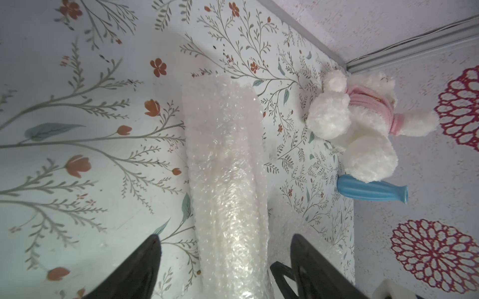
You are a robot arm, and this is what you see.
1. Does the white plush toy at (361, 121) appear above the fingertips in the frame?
Yes.
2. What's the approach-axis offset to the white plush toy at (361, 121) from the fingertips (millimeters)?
Looks like 272 mm.
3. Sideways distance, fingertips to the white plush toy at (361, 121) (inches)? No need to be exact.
Looks like 11 in to the right.
